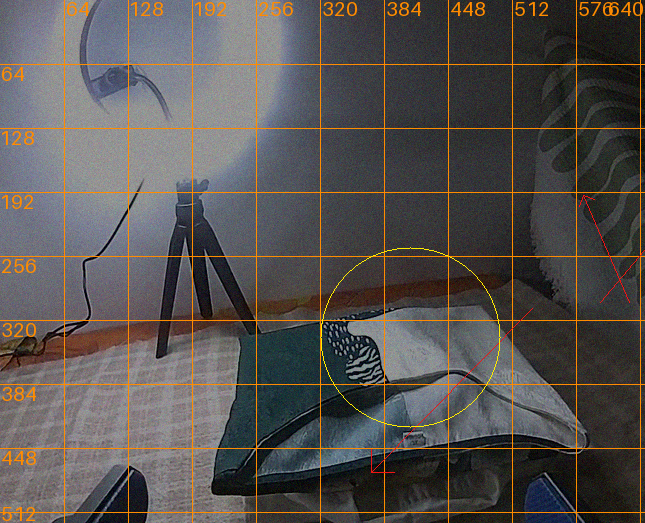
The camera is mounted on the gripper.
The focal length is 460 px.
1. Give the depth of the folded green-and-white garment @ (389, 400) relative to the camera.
That's 329 mm.
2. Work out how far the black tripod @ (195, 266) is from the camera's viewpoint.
That's 541 mm.
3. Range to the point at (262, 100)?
488 mm, roughly.
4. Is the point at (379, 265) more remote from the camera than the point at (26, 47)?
Yes
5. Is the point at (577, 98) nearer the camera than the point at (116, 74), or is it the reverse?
The point at (116, 74), I think.
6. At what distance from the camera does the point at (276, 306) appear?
That's 654 mm.
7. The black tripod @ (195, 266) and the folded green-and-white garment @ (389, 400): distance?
Just about 309 mm.
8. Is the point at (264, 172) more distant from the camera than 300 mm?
Yes
